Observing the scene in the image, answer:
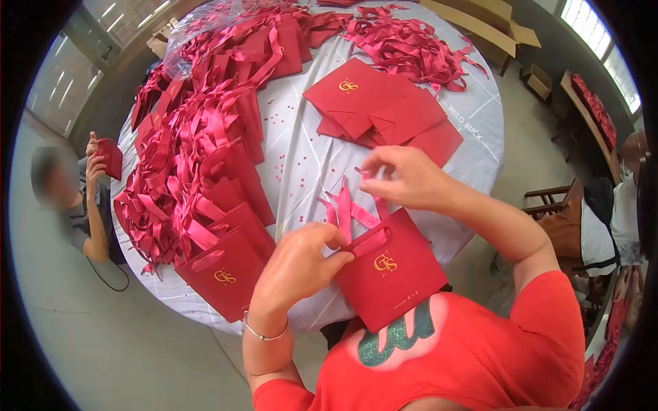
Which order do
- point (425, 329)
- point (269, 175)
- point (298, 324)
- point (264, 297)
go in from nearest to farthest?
point (264, 297)
point (425, 329)
point (298, 324)
point (269, 175)

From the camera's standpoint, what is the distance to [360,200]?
332 mm

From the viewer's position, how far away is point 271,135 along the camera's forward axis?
37.4 cm

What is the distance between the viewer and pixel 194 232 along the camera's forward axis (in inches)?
9.23

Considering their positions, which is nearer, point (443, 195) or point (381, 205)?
point (443, 195)

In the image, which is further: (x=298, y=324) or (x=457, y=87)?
(x=457, y=87)

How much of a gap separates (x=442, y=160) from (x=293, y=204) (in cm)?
26.5

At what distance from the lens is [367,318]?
0.894ft

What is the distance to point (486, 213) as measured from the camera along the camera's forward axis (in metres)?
0.218

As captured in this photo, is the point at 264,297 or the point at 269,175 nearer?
the point at 264,297

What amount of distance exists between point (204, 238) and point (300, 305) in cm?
17.1

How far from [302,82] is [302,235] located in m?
0.366

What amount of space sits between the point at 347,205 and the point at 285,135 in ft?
0.594

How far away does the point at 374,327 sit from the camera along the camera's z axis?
27.1 cm

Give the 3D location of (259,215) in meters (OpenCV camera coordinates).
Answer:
(-0.115, 0.012, 0.311)

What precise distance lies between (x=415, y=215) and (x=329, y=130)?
20.4 centimetres

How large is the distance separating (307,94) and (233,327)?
0.440 metres

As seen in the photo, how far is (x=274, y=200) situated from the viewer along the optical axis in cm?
33.4

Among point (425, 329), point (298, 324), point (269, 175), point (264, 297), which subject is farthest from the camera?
point (269, 175)

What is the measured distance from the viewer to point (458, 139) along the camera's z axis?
1.102ft

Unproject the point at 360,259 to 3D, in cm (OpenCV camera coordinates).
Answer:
(3.6, 6.9, 27.8)

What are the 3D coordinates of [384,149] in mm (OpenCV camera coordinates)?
(63, -72, 251)

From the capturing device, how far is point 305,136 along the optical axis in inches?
14.48
